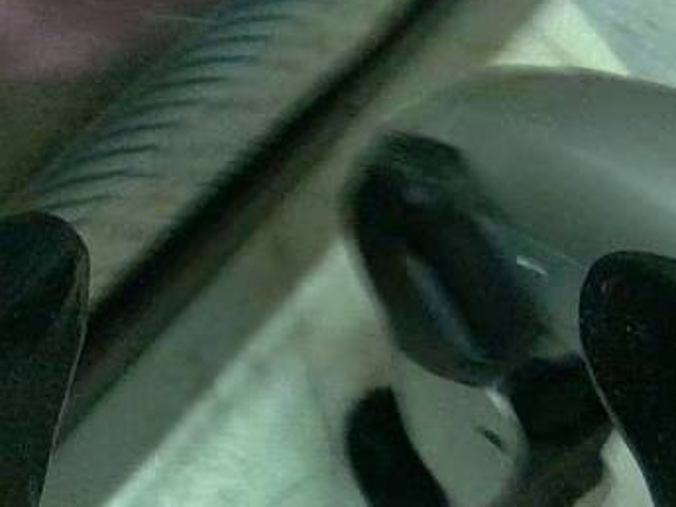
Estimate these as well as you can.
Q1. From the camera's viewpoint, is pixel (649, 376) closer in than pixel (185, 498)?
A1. Yes.

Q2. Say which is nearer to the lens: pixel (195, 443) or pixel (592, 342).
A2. Pixel (592, 342).

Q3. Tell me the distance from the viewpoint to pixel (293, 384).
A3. 59.0cm.

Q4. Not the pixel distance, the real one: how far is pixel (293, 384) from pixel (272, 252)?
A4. 10.0cm.

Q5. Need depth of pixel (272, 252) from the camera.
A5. 61.0cm.

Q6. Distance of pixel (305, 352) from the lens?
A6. 59.7cm.

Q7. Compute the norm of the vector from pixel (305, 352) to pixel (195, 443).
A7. 10.3cm.

